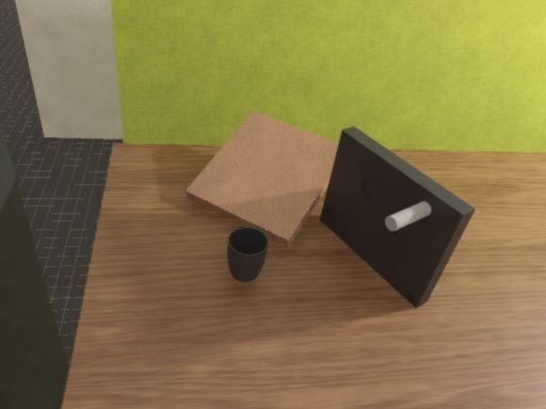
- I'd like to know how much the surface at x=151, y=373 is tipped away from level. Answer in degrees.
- about 0 deg
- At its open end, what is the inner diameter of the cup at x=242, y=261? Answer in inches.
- about 2 inches
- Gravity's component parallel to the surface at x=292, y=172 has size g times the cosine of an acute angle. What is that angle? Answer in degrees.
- about 70 deg
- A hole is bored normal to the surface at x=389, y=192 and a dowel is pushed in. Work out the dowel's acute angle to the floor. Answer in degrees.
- about 0 deg
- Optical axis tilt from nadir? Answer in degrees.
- about 52 deg
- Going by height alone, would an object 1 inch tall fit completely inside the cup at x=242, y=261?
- yes
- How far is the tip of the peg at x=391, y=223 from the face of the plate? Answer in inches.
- about 2 inches
